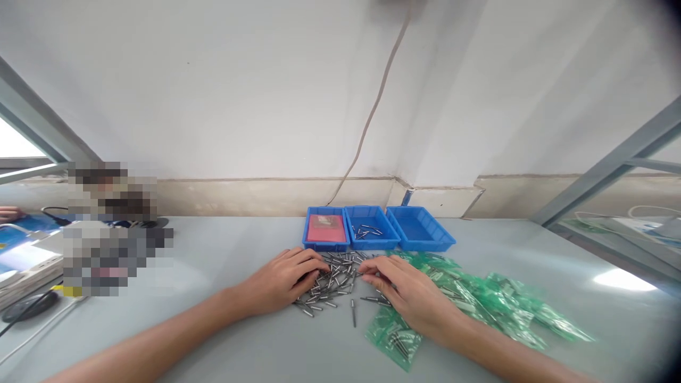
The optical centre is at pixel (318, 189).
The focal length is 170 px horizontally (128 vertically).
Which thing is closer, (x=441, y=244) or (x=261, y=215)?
(x=441, y=244)

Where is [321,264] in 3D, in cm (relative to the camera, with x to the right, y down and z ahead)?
(0.6, 17.7, 29.9)

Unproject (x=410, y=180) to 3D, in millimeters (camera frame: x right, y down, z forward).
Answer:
(240, -34, 435)

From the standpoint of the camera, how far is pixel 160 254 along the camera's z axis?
1.265ft

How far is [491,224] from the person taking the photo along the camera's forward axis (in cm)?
47.4

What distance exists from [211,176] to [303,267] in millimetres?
442

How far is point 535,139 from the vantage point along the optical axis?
431 millimetres

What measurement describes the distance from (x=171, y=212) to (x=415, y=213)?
2.593ft

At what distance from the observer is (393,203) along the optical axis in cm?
52.0

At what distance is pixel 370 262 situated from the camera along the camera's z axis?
0.26 meters

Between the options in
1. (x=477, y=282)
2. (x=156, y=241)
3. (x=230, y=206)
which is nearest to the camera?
(x=477, y=282)

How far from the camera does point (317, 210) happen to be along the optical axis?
45.8cm

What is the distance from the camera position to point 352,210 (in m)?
0.46

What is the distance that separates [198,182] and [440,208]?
71.1 cm

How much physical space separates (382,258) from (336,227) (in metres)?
0.14

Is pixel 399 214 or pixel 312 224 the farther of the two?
pixel 399 214

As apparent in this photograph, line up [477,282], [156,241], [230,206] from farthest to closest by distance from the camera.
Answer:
[230,206]
[156,241]
[477,282]

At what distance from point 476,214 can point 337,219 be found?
555 mm

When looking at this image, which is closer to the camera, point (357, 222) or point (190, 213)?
point (357, 222)

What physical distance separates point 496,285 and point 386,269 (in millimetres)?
231

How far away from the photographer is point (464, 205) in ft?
1.49

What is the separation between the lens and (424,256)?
34.3cm

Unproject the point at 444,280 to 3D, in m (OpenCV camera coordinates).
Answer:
(0.223, 0.212, 0.296)
